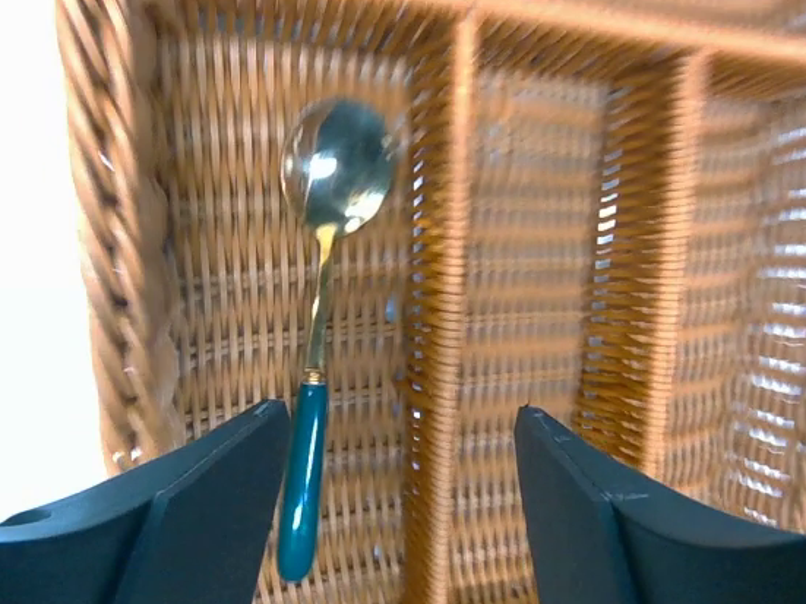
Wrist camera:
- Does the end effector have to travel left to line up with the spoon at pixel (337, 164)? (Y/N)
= Y
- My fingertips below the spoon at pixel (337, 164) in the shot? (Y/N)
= Y
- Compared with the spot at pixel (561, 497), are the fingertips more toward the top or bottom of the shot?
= top
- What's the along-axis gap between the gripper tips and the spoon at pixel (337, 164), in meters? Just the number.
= 0.086
